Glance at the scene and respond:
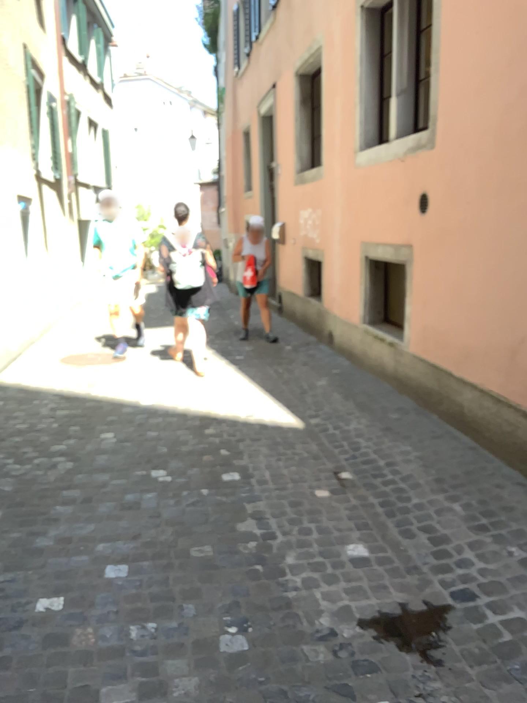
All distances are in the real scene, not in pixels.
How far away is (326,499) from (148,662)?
4.59 ft

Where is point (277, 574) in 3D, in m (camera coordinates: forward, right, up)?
(2.43, 0.05, -0.92)

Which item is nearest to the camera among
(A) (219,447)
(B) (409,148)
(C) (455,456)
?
(C) (455,456)

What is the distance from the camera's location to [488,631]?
2092mm

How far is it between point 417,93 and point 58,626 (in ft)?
13.4

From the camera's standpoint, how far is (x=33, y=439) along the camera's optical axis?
385cm

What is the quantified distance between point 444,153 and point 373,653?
3053 mm

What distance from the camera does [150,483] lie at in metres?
3.27

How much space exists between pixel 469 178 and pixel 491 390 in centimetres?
127

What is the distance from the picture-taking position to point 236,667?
6.26 feet

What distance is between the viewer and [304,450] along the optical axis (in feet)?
12.4

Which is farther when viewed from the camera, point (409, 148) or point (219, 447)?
point (409, 148)

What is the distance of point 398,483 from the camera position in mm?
3250

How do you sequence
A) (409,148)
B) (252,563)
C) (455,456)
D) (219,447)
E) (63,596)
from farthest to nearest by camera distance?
(409,148) > (219,447) > (455,456) > (252,563) > (63,596)

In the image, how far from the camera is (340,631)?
2.11 meters

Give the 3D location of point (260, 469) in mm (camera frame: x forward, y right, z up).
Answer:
(3500, -23, -711)

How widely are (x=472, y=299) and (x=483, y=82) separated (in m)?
1.24

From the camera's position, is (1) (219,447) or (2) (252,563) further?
(1) (219,447)

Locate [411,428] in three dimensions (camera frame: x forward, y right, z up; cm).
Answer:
(399, 99, -53)

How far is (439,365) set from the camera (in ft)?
13.5

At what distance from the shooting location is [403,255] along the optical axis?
4.61 metres

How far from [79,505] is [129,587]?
2.61ft
